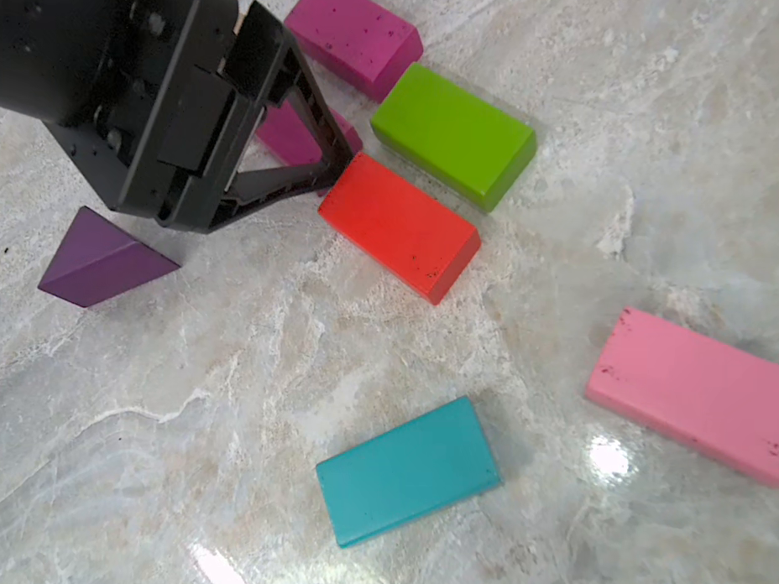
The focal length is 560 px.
In this photo, of the long pink brick seen at 733,405 and the purple prism seen at 100,265, the one closer to the camera is the long pink brick.
In the real scene, the matte teal rectangular block seen at 425,465 and the purple prism seen at 100,265 are separated by 16.5 centimeters, point to point.
Tip to tip, the matte teal rectangular block seen at 425,465 measures about 6.0 centimeters.
